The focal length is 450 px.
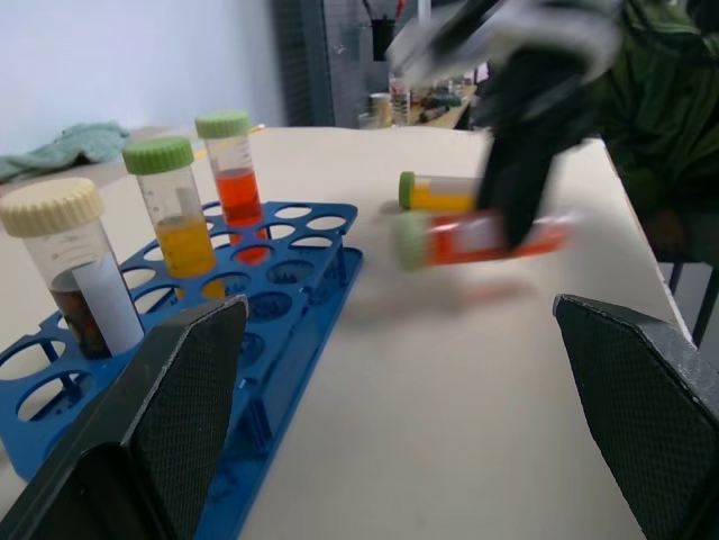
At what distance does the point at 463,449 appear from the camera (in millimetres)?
198

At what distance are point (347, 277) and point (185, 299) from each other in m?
0.120

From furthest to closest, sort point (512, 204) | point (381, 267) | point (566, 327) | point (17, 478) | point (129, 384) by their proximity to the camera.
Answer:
point (381, 267) → point (512, 204) → point (17, 478) → point (566, 327) → point (129, 384)

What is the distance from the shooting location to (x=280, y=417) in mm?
205

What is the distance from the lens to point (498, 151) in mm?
244

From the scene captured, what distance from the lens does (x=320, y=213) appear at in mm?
320

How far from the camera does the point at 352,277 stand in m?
0.319

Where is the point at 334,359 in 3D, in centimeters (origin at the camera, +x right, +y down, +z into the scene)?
(-1.5, 5.1, 25.7)

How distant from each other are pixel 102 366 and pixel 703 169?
3.483 feet

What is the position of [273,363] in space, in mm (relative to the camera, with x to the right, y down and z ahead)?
(-38, 41, 196)

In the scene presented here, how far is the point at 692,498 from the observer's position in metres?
0.060

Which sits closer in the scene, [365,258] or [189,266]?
[189,266]

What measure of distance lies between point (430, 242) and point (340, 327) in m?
0.079

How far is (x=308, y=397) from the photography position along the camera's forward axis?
0.765 feet

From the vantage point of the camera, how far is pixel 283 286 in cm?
23.5

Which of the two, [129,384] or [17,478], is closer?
[129,384]

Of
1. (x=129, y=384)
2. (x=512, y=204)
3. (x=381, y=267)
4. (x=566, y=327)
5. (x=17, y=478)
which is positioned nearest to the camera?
(x=129, y=384)

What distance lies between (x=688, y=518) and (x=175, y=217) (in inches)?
9.23

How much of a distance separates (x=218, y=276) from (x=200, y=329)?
186 mm

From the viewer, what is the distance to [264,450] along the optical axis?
0.637ft

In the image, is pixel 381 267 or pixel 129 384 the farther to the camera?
pixel 381 267

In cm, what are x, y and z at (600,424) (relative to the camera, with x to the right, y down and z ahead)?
(4.5, 2.9, 8.2)

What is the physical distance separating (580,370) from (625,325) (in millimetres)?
20
